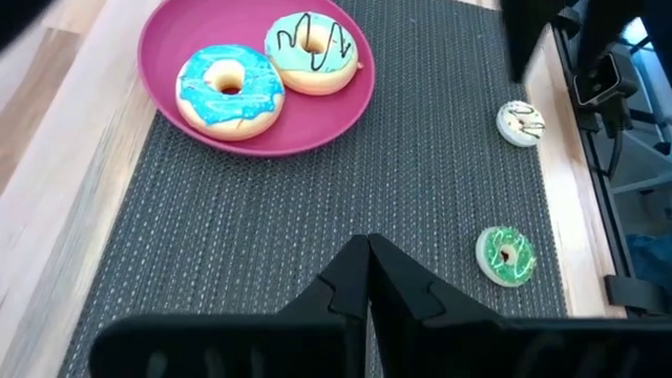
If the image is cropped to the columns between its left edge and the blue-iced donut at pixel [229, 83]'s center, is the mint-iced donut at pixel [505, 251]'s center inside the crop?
no
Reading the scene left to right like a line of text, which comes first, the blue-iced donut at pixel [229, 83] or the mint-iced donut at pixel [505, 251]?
the blue-iced donut
